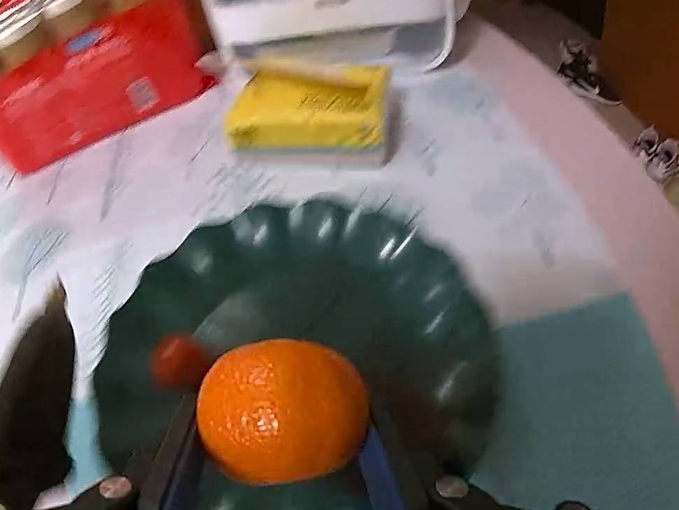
Which horizontal direction in the frame leads the banana to the orange located at (x=284, y=411)?
Answer:
right
Is the orange located at (x=284, y=411) less than 0.06 m in width?
Answer:
yes
